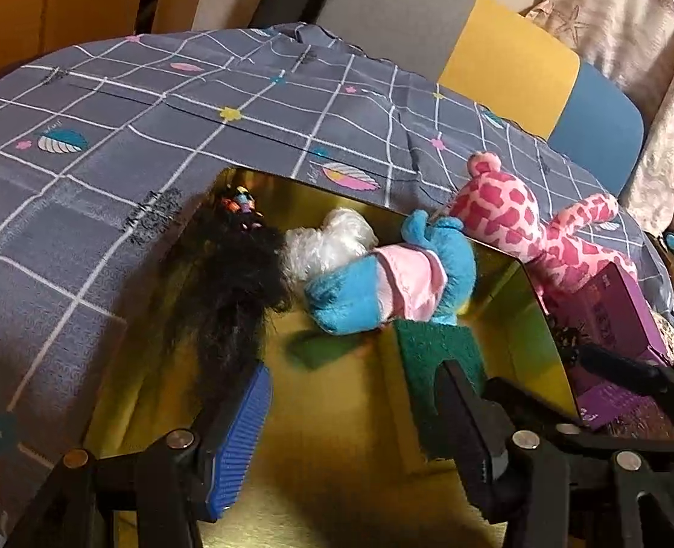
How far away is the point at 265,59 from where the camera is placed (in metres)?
0.638

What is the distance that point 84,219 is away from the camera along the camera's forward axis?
0.804ft

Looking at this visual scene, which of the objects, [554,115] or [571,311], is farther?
[554,115]

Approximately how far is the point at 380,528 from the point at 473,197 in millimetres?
280

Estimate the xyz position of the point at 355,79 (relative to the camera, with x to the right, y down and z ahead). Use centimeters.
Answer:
(3.4, -39.5, 68.2)

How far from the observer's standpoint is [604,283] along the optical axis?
0.246 metres

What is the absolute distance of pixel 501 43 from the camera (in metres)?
0.815

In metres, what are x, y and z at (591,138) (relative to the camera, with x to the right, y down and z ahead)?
(0.792, -0.423, 0.907)

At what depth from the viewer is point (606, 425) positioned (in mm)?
239

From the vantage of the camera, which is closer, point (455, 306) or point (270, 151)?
point (455, 306)

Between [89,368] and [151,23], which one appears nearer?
[89,368]

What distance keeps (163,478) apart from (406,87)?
83.5 cm

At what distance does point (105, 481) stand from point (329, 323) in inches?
6.65

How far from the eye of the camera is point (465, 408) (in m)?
0.088

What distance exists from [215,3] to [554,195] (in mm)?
1282

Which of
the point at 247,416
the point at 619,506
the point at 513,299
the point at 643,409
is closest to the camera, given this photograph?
the point at 619,506

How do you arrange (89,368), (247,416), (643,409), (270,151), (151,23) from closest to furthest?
(247,416)
(89,368)
(643,409)
(270,151)
(151,23)

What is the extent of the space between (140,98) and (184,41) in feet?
0.928

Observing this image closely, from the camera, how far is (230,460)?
0.262 feet

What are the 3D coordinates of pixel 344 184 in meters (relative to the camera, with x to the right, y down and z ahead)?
(0.008, -0.098, 0.401)

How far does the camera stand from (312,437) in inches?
7.99

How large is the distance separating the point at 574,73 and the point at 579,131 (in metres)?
0.185

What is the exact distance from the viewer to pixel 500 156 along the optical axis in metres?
0.679
